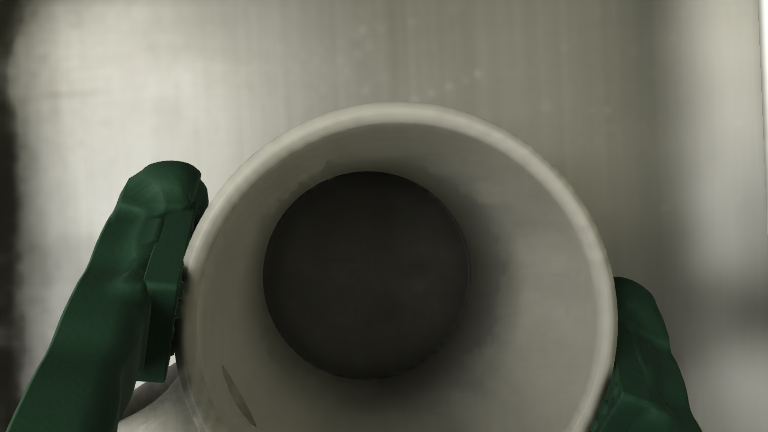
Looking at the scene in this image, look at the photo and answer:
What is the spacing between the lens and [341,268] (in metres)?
0.190

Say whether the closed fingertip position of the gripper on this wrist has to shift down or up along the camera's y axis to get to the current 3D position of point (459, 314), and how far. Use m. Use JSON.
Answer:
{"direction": "down", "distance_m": 0.019}

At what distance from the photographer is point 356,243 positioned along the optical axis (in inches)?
7.51

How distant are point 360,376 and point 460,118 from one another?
114 mm

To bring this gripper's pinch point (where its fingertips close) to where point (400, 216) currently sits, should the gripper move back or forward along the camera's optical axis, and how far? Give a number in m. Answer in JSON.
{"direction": "forward", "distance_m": 0.057}

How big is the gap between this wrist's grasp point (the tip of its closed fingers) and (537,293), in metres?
0.034

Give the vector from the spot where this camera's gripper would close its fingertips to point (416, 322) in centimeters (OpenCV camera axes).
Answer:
(0.8, 2.1, 5.8)

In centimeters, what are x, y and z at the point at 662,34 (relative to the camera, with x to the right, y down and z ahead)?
(10.6, -6.9, 22.1)

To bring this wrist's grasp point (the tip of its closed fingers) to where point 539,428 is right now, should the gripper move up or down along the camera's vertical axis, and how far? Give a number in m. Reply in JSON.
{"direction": "down", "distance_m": 0.028}

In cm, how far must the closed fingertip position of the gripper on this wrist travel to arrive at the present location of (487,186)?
3.0

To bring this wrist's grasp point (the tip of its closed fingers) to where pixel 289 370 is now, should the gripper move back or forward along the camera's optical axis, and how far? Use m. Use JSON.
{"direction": "forward", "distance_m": 0.031}

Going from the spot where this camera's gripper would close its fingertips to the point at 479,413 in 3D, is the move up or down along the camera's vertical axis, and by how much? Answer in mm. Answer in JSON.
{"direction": "down", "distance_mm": 33}

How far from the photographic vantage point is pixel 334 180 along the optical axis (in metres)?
0.190

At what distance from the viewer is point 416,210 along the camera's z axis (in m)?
0.193

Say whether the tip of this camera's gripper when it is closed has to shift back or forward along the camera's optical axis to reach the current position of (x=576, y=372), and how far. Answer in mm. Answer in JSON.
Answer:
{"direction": "back", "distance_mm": 22}

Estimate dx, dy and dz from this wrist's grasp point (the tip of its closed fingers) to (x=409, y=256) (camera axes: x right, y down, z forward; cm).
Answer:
(0.6, -0.1, 5.8)

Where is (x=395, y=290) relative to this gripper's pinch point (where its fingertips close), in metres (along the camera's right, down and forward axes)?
(0.002, 0.011, 0.057)

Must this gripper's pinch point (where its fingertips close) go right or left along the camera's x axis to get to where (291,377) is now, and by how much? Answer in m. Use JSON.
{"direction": "left", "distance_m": 0.028}

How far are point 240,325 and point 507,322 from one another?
0.225 ft

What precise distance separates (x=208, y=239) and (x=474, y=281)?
109 millimetres
